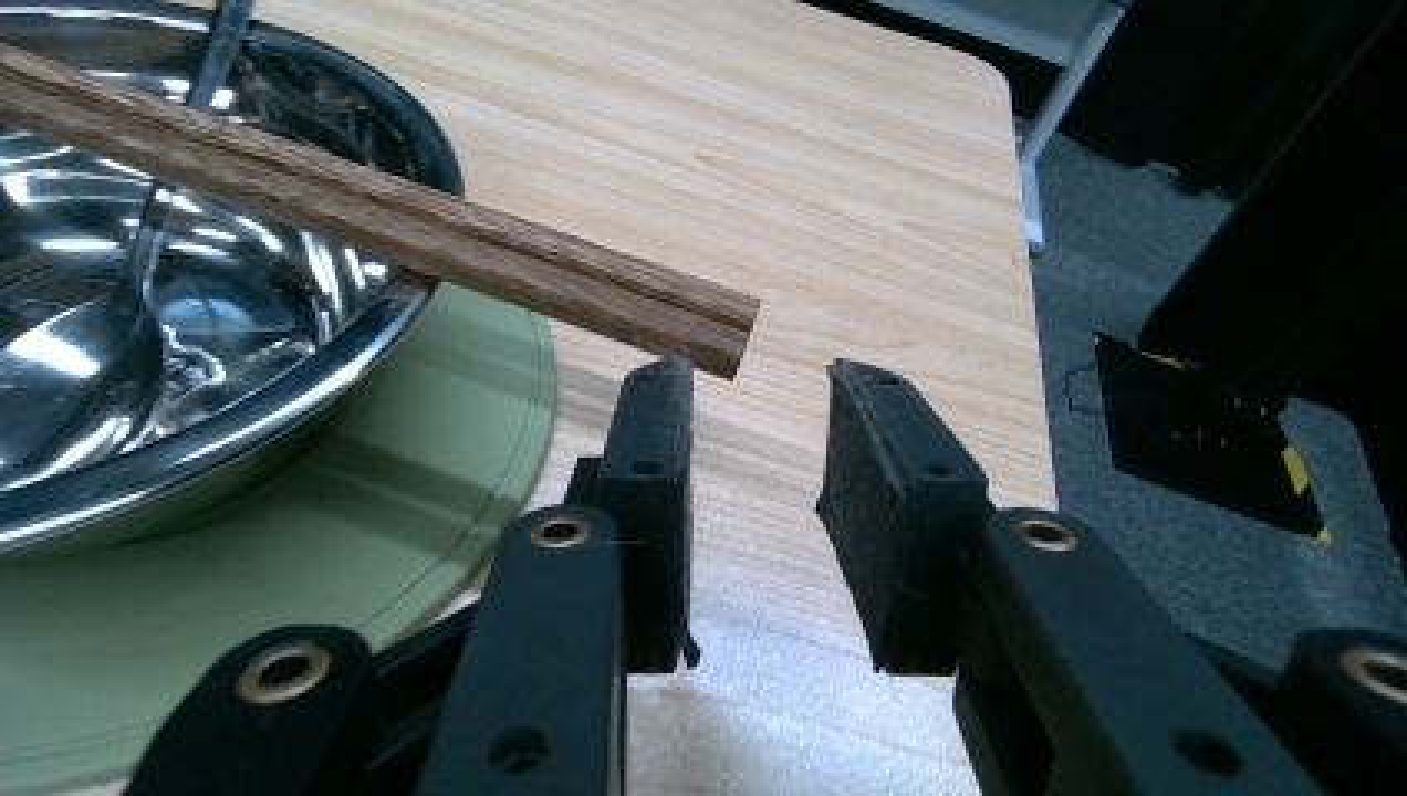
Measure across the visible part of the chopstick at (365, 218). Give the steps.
True size: about 1.3 cm
Opposite edges: (356, 246), (381, 173)
Size in pixels = sqrt((381 - 356)^2 + (246 - 173)^2) = 77 px
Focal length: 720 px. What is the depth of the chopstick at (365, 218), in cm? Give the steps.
Depth = focal length * true size / size in pixels = 720 * 1.3 / 77 = 12.2 cm
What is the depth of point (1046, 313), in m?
1.304
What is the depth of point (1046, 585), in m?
0.064
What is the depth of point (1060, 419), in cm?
112.9
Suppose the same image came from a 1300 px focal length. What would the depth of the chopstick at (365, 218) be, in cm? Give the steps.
Depth = focal length * true size / size in pixels = 1300 * 1.3 / 77 = 21.9 cm
